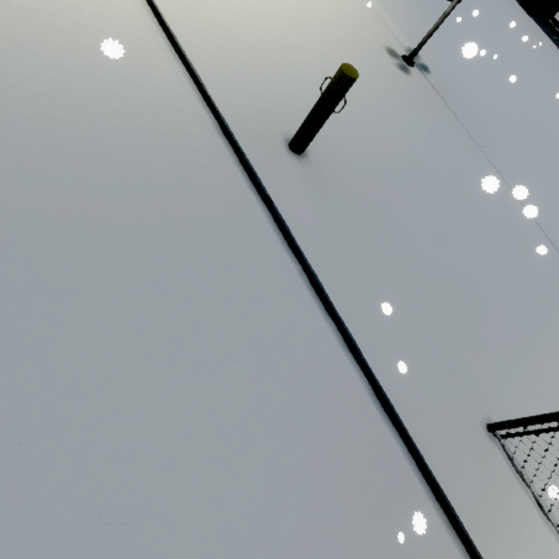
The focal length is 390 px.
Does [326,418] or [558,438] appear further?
[558,438]

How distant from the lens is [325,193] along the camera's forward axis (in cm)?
454

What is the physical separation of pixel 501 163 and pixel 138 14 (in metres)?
6.43

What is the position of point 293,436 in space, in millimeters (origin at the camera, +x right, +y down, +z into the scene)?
(120, 1262, 3329)

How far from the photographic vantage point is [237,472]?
3.04 m

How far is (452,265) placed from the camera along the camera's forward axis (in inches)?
197

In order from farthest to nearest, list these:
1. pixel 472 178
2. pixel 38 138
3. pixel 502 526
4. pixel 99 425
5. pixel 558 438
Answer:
1. pixel 472 178
2. pixel 558 438
3. pixel 502 526
4. pixel 38 138
5. pixel 99 425

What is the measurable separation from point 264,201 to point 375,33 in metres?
5.24

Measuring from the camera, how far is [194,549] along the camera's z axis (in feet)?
8.99

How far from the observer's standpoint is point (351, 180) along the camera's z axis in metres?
4.84

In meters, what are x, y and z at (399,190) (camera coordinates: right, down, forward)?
(1.64, -1.23, 5.23)

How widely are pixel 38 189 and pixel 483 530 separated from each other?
4.76 meters

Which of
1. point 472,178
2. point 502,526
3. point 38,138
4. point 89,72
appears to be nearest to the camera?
point 38,138

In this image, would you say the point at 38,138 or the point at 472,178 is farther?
the point at 472,178

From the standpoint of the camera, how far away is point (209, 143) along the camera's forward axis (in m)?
4.26

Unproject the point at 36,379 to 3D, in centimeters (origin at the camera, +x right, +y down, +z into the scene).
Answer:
(-158, 64, 274)

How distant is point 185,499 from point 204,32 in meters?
5.03

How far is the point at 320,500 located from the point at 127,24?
530cm

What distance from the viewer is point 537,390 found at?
4705 millimetres

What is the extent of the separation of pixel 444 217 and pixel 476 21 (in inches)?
407

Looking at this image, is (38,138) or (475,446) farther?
(475,446)

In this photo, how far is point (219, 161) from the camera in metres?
4.21

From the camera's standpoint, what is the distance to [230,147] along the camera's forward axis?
438cm
